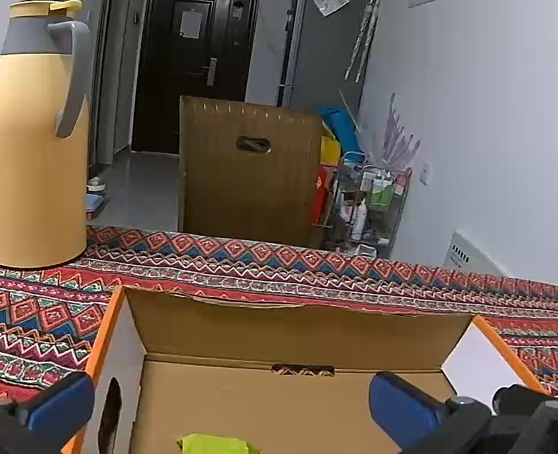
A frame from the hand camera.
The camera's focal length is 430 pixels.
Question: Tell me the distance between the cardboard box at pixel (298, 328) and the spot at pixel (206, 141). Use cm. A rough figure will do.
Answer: 80

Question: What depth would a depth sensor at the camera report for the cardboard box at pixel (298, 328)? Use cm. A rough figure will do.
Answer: 35

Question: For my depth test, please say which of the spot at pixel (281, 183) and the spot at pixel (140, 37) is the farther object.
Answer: spot at pixel (140, 37)

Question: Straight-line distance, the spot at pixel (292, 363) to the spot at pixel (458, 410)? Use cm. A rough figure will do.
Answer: 29

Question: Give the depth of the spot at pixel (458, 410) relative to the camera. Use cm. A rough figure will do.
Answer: 9

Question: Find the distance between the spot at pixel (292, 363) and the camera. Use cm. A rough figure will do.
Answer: 37

